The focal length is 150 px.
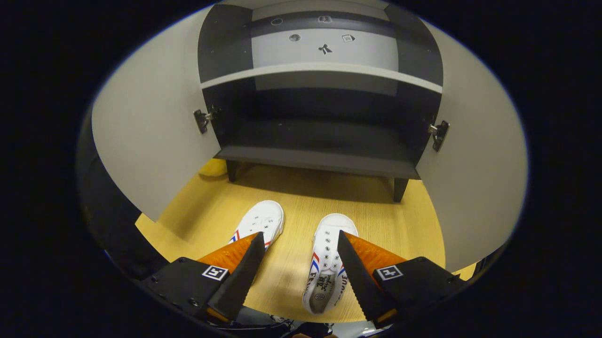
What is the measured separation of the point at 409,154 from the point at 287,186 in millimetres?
307

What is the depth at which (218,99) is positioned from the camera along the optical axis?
275 mm

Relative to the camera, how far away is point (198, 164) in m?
0.260

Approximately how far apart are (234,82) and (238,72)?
154mm

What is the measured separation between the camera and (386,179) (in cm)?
38.0

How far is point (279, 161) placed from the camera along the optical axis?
0.278m

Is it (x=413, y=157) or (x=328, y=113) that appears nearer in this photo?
(x=413, y=157)

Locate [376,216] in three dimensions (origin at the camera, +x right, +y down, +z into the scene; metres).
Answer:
(0.163, 0.110, 0.288)

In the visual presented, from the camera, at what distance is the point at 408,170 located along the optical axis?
0.239 metres

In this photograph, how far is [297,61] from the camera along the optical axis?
356 mm

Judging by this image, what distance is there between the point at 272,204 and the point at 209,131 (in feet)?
0.756

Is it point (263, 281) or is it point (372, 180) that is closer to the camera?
point (263, 281)

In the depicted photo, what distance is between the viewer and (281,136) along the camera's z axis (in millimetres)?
357

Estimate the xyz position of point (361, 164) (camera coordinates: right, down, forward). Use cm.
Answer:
(10.9, -1.6, 25.9)

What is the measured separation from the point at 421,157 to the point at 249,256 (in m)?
0.316

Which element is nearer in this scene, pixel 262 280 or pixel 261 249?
pixel 261 249

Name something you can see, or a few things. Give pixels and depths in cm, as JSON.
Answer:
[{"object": "wooden table", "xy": [291, 197], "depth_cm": 34.5}, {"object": "open shoe cabinet", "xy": [320, 150], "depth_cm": 30.0}]

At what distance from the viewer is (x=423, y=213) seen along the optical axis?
0.275 m
